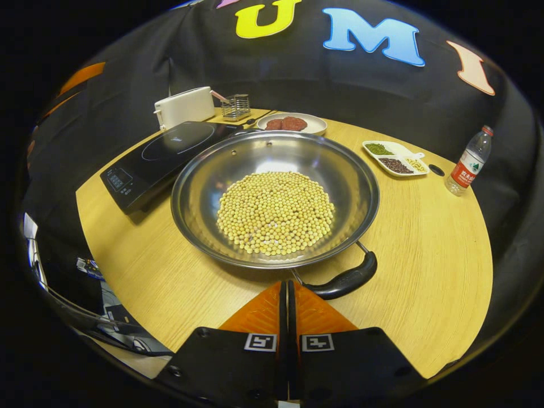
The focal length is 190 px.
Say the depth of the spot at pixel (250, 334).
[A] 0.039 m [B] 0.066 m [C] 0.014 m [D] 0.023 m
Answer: B
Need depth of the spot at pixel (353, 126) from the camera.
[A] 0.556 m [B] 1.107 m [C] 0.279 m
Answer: A
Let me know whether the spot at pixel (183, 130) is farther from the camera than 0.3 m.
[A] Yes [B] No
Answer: A
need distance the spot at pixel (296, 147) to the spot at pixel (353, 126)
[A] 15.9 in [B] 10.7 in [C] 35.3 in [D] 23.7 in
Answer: A
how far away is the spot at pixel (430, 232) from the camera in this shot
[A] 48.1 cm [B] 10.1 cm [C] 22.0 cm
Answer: C
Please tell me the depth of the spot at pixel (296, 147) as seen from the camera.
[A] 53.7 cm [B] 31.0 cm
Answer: B
